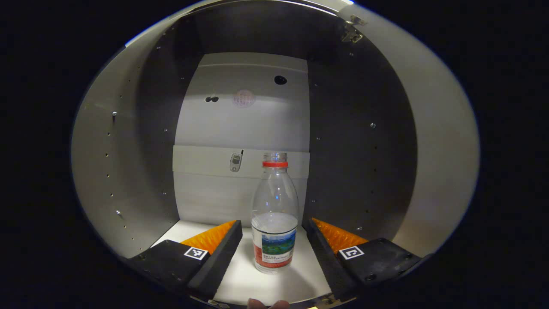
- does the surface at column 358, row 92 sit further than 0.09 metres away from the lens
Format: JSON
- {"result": true}
